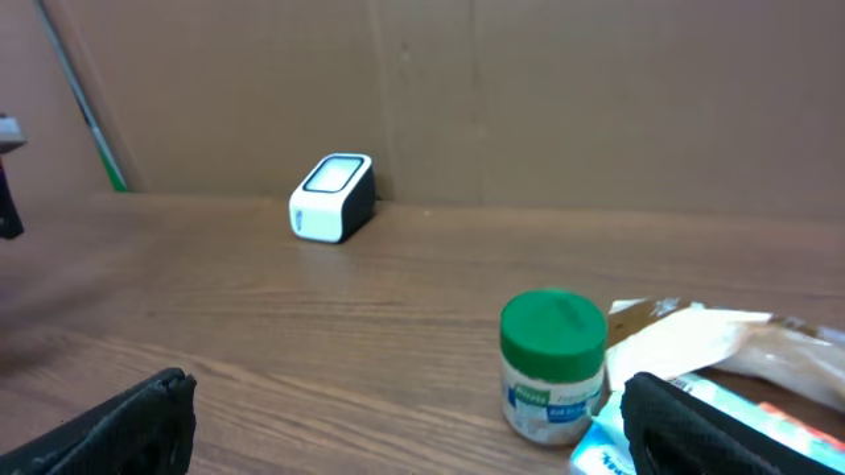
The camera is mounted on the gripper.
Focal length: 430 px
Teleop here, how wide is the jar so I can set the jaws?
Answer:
About 0.060m
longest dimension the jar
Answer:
About 0.099m
